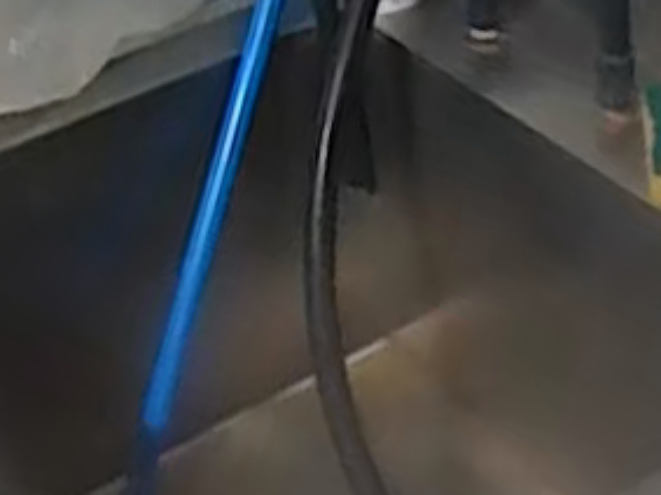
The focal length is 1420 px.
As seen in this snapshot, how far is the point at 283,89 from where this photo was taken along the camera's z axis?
1.12 metres

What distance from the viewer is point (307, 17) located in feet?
3.67

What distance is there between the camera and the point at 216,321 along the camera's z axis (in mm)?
1140

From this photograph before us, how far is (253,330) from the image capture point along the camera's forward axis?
1171mm

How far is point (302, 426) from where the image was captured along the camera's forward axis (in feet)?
3.90

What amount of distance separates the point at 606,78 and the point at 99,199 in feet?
1.39

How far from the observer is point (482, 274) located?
4.044 feet

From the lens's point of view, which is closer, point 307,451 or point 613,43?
point 613,43

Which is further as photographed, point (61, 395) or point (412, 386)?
point (412, 386)

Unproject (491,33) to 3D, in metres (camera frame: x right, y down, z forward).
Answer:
(0.123, -0.164, 1.081)

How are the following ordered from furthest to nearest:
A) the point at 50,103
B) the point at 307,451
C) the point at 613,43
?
1. the point at 307,451
2. the point at 50,103
3. the point at 613,43

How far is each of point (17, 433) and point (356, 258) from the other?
0.33 metres

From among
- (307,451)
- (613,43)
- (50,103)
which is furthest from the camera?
(307,451)

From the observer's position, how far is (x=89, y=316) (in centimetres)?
116.6

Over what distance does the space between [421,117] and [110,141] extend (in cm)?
24.5

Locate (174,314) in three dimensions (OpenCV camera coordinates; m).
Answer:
(-0.121, 0.051, 1.115)

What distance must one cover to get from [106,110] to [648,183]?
0.44 metres

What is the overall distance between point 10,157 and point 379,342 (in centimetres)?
40.4

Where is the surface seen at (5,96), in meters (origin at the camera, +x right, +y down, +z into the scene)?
(-0.237, -0.110, 1.055)

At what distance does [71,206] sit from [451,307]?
0.35 metres

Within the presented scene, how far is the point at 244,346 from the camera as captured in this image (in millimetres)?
1170

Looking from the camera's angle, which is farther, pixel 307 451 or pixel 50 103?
pixel 307 451

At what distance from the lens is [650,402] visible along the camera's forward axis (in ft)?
3.83
